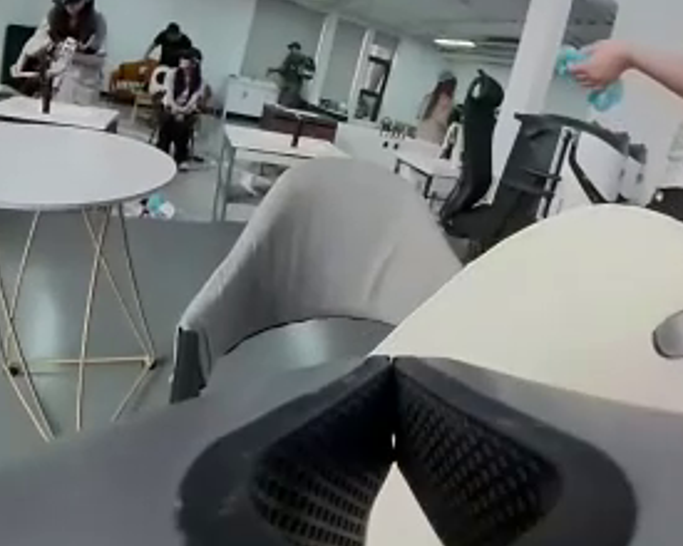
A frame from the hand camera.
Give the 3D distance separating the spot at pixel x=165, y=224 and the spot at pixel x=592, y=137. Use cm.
Close to 237.7 cm.

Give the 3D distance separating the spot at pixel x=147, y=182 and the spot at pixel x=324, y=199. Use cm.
Close to 32.4 cm.

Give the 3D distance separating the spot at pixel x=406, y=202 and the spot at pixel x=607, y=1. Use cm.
Close to 357.3 cm.

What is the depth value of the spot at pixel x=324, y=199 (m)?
That's 0.577 m.

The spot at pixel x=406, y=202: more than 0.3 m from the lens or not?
Yes.

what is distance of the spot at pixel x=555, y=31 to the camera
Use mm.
Roughly 2111 mm.

